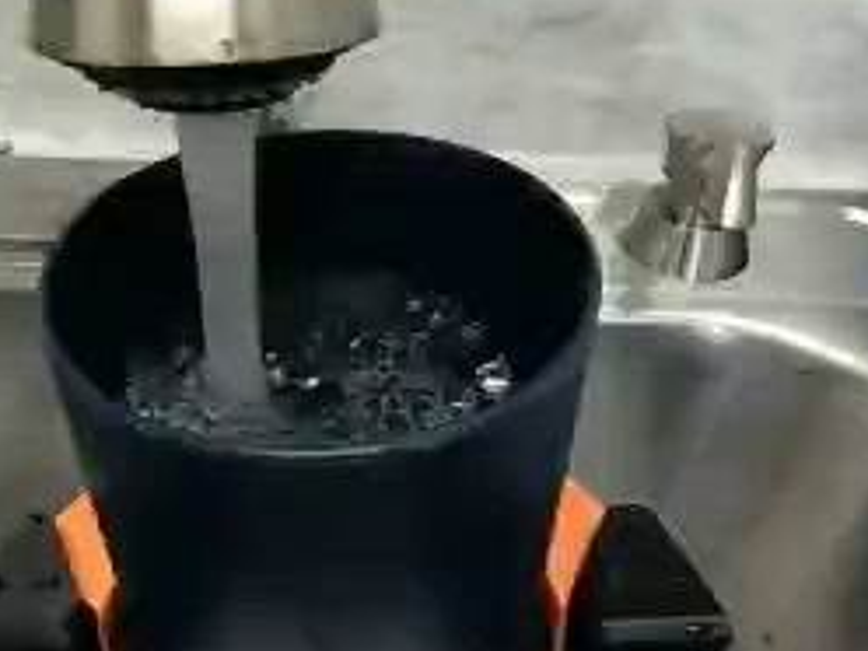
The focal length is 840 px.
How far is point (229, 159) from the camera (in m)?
0.12
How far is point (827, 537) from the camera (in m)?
0.32
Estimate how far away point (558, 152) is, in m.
0.42
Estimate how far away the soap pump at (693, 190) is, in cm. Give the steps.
Physical size ≈ 6.8 cm
Endpoints: (674, 276), (712, 109)
Size in the image = √((712 − 674)² + (276 − 109)²) = 171 px
Depth = focal length × physical size ÷ size in the image = 840 × 6.8 ÷ 171 = 33.4 cm
